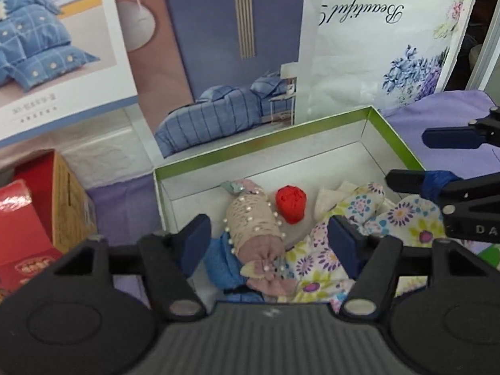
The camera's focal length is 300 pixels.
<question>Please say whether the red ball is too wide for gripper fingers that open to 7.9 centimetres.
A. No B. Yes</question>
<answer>A</answer>
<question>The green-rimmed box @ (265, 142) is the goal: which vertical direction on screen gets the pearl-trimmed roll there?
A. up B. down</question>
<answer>A</answer>
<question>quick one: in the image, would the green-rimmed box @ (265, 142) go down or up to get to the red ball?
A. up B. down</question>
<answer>B</answer>
